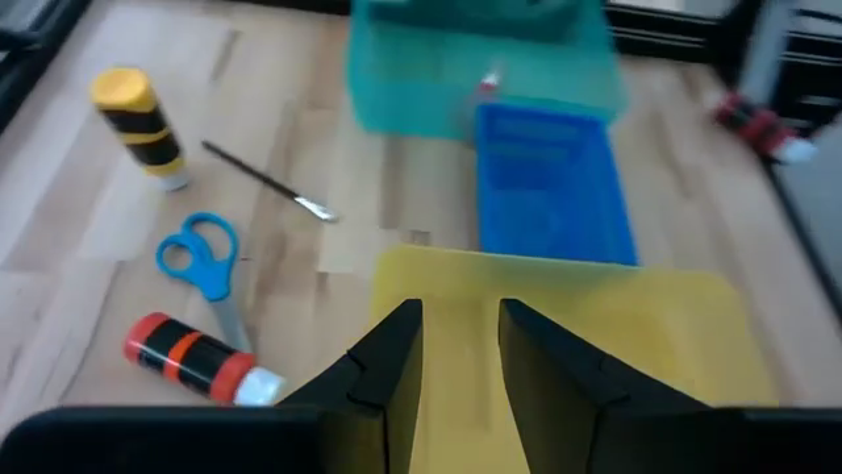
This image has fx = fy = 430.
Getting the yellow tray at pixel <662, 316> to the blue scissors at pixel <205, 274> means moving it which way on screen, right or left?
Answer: Left.
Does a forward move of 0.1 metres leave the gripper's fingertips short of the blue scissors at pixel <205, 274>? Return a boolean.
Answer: True
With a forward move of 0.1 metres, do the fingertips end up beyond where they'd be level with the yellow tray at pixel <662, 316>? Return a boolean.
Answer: False
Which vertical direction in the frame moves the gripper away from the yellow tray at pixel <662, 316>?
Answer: Up.
